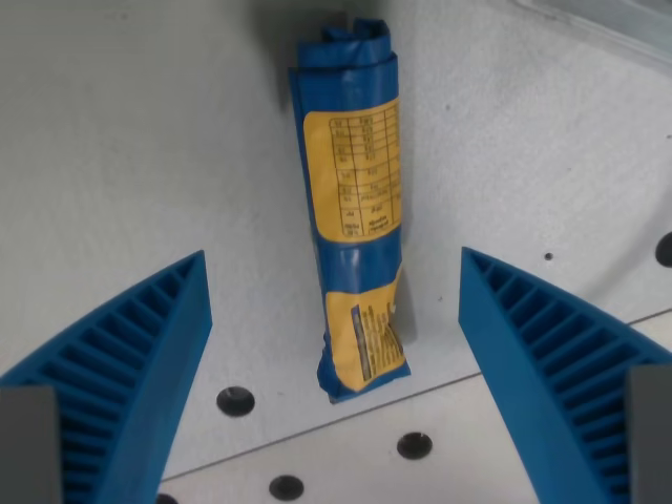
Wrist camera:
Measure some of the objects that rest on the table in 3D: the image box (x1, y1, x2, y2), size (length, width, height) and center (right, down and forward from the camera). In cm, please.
1. blue rolled plastic package: [290, 19, 411, 402]; [14.8, 3.7, 3.4]; [0.7, -1.1, 24.9] cm

